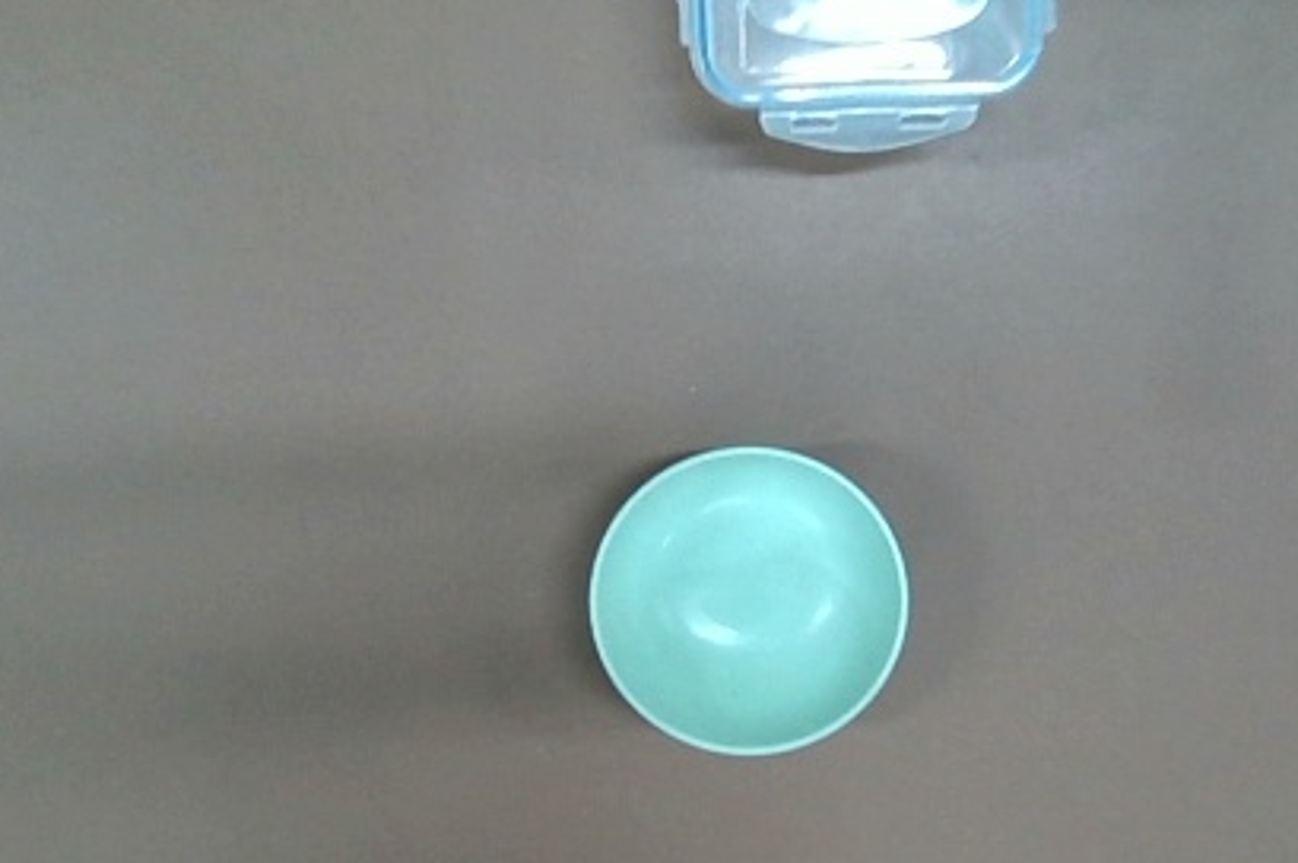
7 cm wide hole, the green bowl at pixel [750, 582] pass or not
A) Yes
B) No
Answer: B
